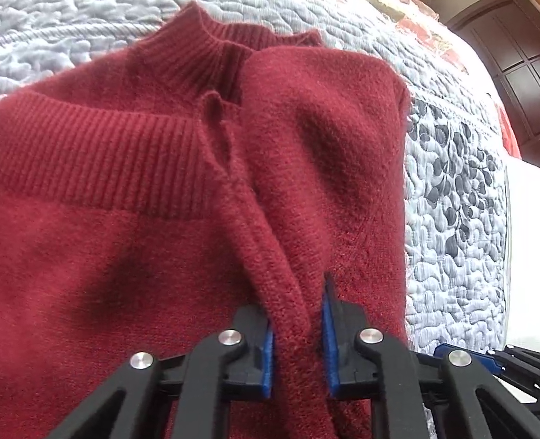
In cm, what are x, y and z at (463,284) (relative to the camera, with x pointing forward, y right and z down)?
(26.9, 21.5, 7.6)

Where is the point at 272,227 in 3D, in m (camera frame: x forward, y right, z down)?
(0.119, 0.001, 0.003)

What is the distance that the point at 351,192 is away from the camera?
0.468 feet

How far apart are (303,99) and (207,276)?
4.16 inches

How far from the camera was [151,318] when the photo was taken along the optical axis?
0.143m

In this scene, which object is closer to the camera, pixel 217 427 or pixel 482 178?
pixel 217 427

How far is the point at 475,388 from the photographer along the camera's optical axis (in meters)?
0.052

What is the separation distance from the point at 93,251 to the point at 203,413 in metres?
0.118

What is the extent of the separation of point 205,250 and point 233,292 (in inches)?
1.10

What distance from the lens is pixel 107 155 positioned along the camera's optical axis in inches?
5.89

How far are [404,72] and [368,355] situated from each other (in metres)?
0.294

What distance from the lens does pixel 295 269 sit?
112 mm

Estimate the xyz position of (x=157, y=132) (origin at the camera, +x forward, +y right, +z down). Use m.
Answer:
(0.164, -0.070, -0.052)

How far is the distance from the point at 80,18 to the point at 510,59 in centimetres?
144.7

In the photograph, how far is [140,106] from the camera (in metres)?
0.172

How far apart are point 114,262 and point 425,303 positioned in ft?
0.833

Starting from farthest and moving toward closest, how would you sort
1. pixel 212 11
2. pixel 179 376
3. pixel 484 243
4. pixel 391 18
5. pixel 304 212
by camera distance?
pixel 391 18
pixel 484 243
pixel 212 11
pixel 304 212
pixel 179 376

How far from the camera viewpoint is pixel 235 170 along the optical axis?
0.127m

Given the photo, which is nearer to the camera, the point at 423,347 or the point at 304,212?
the point at 304,212

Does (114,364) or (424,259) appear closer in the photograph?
(114,364)

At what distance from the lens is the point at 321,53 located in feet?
0.496

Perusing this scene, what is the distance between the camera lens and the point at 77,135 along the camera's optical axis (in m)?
0.147

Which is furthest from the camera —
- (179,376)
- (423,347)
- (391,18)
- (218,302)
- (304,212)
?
(391,18)
